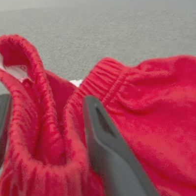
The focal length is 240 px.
What's the camera depth reading for the surface at (148, 11) in cm? Number only.
=> 31.8
What's the camera depth reading for the surface at (114, 141) in cm? Number only.
=> 8.6
What's the camera depth reading for the surface at (82, 60) in cm? Number only.
=> 25.7
What's the camera depth reading for the surface at (112, 147) in cm? Number only.
=> 8.4
What's the camera depth reading for the surface at (100, 49) in cm? Number only.
=> 26.9
What's the camera depth reading for the surface at (78, 57) in cm? Number only.
=> 26.4
